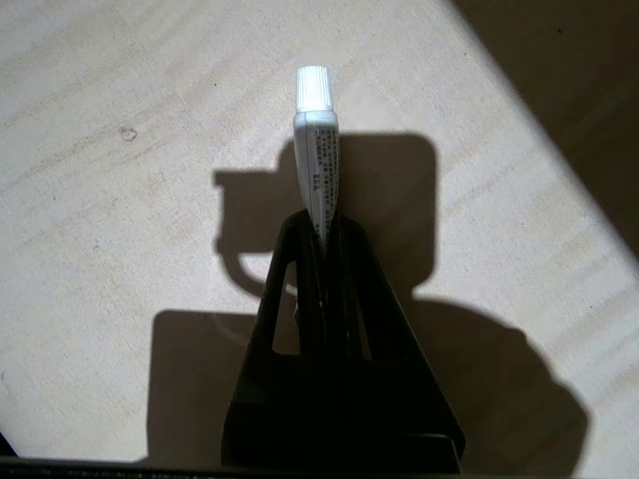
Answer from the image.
Guess how far pixel x=243, y=178 is from the lens. Answer in cm. A rough figure will do.

13

Please report the distance between the lens and pixel x=540, y=175. Answer in cm. A rough figure will do.

13

does the camera sit more than 7 centimeters from pixel x=107, y=156

Yep

Along the viewing direction, how far away is pixel x=479, y=89 in cm? A rough figure will do.

13

Estimate depth: pixel x=293, y=209. Answer in cm. A rough figure will do.

13

How far from the camera would you say pixel x=243, y=197 is in cm? A rough figure will do.

13

Give an estimate of the distance between pixel x=107, y=156 and pixel x=243, y=197. Answer in cm. A rough figure will do.

4

